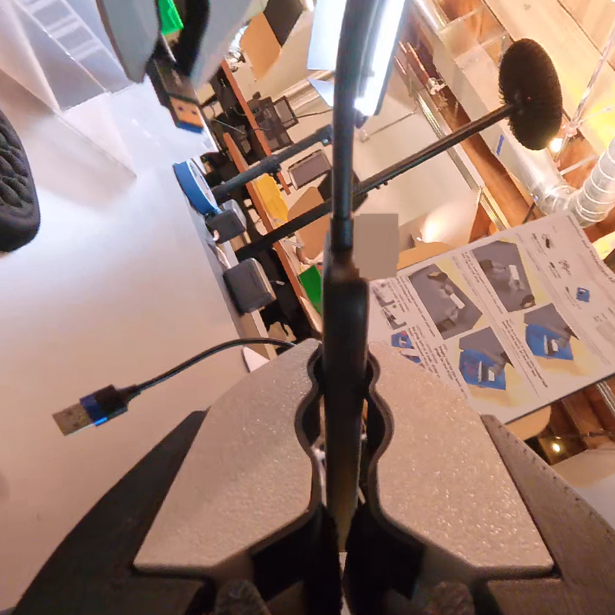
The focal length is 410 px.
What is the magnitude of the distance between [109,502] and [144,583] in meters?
0.019

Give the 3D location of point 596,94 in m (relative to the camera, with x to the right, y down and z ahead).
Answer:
(2.163, -1.525, 3.167)

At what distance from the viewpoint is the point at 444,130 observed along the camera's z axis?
5.257m

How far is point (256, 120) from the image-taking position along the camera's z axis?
2.571 meters

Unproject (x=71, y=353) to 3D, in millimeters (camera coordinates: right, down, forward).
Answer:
(-141, 32, 264)

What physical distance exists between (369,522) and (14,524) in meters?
0.174

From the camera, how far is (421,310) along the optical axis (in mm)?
625

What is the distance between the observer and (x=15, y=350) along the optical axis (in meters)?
0.226

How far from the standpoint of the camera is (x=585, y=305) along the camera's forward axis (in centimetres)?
62.2

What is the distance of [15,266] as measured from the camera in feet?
0.865

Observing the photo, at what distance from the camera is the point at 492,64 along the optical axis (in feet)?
12.288

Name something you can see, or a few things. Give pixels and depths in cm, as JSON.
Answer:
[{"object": "slim black hub", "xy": [345, 331], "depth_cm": 10.3}, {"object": "desk", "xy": [11, 305], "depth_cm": 24.3}]

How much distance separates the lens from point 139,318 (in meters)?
0.370

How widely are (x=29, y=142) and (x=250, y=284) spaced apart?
1.230 ft
